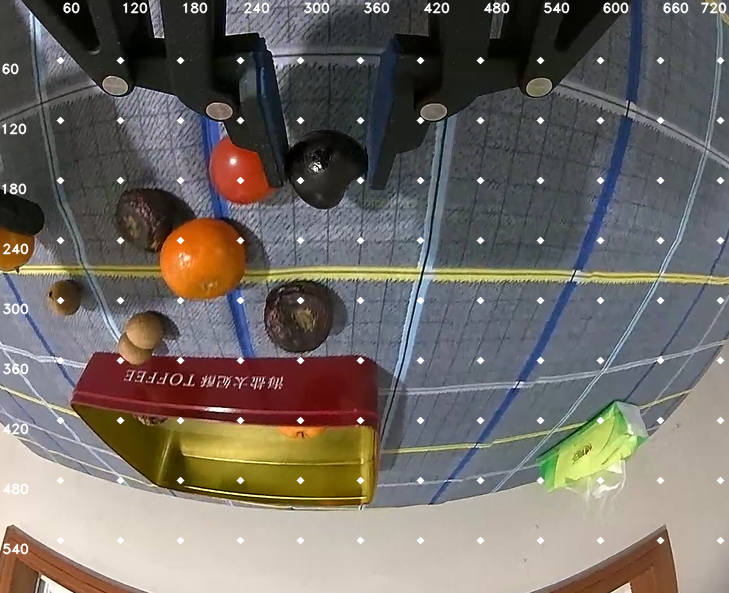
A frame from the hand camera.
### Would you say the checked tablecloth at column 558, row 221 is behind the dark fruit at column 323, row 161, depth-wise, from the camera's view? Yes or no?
Yes.

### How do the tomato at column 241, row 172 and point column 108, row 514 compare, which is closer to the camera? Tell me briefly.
Closer: the tomato at column 241, row 172

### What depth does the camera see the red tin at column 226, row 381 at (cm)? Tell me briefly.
Somewhere near 21.0 cm.

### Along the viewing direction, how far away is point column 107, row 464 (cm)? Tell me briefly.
Roughly 41.0 cm.

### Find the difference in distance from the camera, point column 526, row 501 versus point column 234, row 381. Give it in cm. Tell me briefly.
36.5 cm, approximately.

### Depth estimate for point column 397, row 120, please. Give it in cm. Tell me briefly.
That's 7.7 cm.

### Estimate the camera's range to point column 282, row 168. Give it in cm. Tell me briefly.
Roughly 10.1 cm.

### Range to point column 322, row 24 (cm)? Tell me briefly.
About 10.8 cm.

